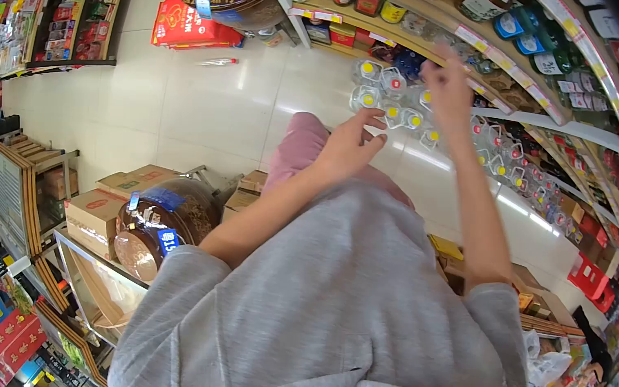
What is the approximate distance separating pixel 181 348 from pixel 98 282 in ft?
4.985

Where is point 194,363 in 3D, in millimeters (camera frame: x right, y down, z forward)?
(-88, 135, 152)

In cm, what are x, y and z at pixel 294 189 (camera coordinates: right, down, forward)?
(-2.3, -0.6, 38.4)

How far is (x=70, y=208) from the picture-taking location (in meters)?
0.878

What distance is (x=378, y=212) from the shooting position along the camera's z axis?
41.2 centimetres

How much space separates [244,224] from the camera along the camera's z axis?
37.1cm

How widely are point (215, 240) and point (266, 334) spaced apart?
20.8 cm

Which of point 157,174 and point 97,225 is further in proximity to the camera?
point 157,174

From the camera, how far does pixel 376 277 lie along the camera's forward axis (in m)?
0.288

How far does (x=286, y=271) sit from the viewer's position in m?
0.262

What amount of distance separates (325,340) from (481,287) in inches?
10.59

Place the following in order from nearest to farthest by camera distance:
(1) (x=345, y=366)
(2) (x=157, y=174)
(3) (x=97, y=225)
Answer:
1. (1) (x=345, y=366)
2. (3) (x=97, y=225)
3. (2) (x=157, y=174)

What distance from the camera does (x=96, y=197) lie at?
1018 mm

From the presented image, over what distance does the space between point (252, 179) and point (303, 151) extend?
795 millimetres

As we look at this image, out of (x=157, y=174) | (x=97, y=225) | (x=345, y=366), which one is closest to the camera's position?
(x=345, y=366)

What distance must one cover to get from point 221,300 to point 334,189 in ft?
0.963

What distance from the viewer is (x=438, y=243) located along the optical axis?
1483 mm

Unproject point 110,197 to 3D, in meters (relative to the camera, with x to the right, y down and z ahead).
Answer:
(-1.092, -0.001, 1.081)

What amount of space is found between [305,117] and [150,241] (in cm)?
74.9

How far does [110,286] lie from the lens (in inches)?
42.62

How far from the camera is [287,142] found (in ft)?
2.464
